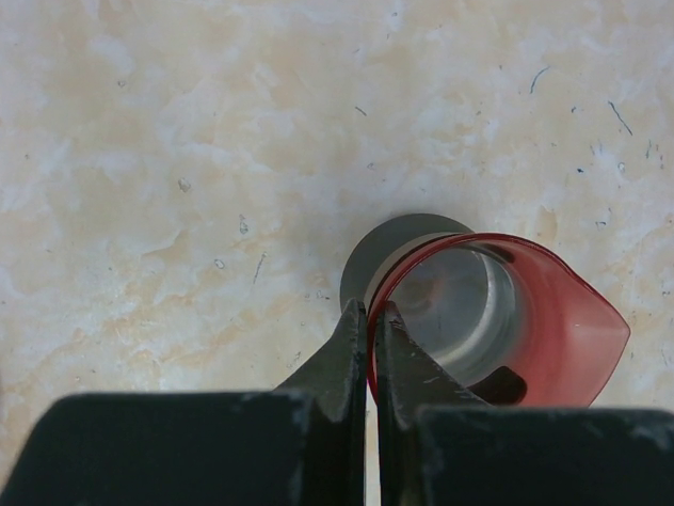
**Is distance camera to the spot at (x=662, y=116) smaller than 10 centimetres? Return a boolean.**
False

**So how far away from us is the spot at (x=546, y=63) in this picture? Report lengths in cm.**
25.4 centimetres.

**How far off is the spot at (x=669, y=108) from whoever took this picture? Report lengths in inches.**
10.1 inches.

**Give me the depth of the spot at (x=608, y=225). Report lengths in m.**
0.262 metres.

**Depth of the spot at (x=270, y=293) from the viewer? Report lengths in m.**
0.265 metres.

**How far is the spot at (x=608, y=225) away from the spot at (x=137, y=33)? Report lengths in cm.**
28.7 centimetres.

